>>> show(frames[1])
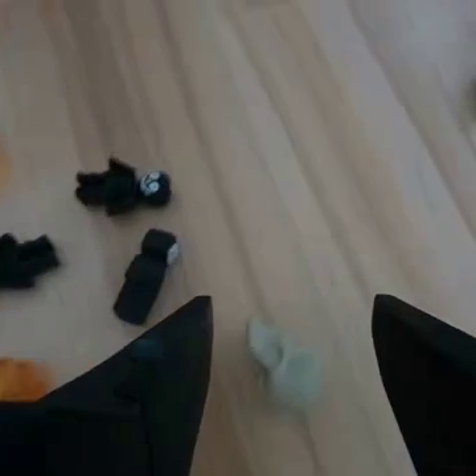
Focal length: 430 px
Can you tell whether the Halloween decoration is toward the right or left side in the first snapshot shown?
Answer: left
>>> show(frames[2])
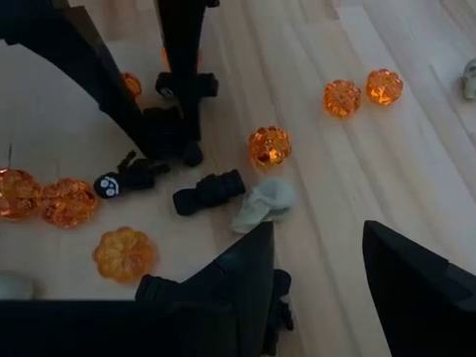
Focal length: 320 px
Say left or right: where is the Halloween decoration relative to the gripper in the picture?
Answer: left
